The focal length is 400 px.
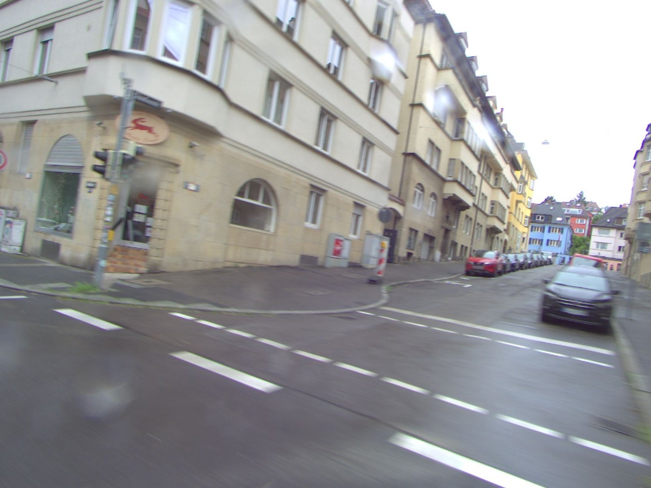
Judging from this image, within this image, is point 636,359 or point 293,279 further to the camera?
point 293,279

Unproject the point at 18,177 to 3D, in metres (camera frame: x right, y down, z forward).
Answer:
(-10.42, -2.19, 14.27)

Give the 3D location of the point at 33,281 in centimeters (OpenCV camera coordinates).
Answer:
(-620, 78, 886)

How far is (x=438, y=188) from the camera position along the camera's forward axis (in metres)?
30.1

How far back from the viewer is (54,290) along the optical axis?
8.14 metres

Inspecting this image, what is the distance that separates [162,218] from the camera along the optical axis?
1147 centimetres

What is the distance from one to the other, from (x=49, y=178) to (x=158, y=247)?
16.5ft

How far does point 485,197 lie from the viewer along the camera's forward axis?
43.4m

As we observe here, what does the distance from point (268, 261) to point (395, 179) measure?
13.6 metres

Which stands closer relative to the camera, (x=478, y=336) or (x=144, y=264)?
(x=478, y=336)

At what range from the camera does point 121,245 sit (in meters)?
12.2

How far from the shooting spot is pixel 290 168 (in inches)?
622

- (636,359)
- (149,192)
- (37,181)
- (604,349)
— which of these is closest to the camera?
(636,359)

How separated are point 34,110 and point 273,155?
26.4 feet

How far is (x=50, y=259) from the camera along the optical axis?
12573 millimetres

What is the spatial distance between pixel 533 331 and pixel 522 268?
29689 millimetres

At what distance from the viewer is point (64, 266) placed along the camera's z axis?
39.2ft

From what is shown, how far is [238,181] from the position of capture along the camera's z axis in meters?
13.6

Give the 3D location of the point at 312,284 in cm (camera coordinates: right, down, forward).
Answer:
(-40, 127, 1315)

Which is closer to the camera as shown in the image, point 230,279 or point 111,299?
point 111,299

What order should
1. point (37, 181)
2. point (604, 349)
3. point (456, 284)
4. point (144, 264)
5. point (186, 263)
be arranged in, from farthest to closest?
point (456, 284) → point (37, 181) → point (186, 263) → point (144, 264) → point (604, 349)

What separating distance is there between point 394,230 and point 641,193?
3568 cm

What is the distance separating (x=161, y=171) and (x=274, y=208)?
195 inches
